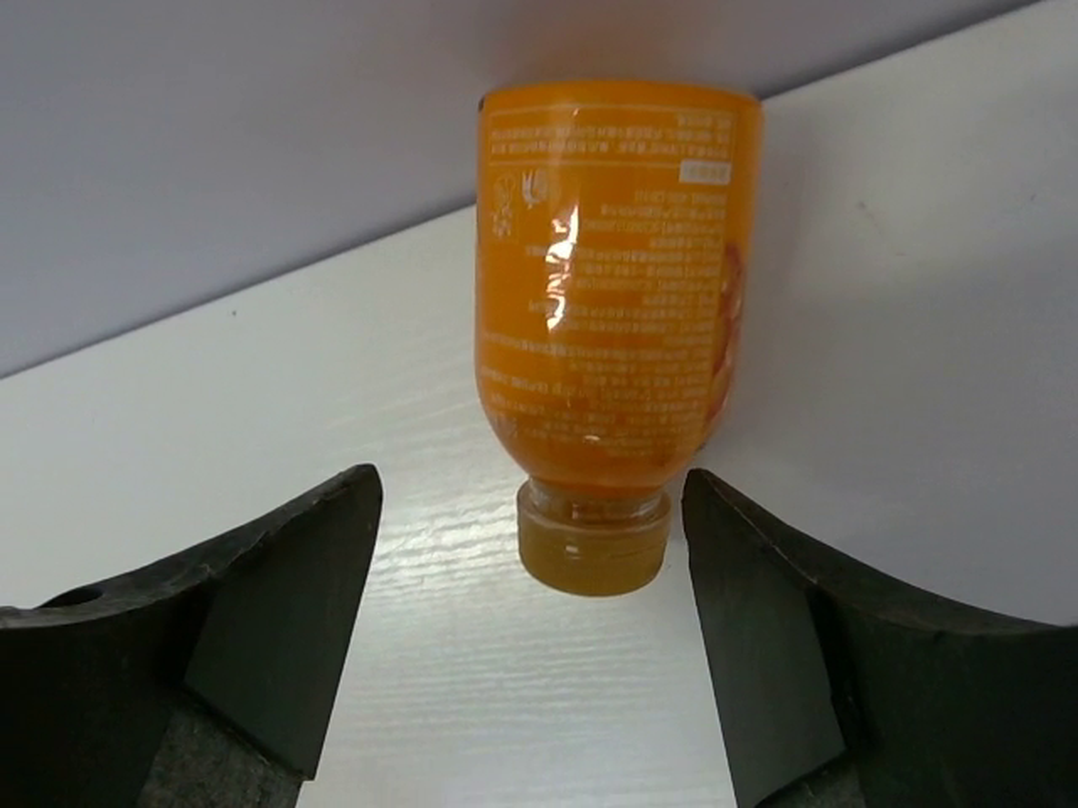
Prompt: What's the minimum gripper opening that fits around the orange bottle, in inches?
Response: 2.3 in.

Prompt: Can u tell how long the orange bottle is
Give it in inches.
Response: 4.5 in.

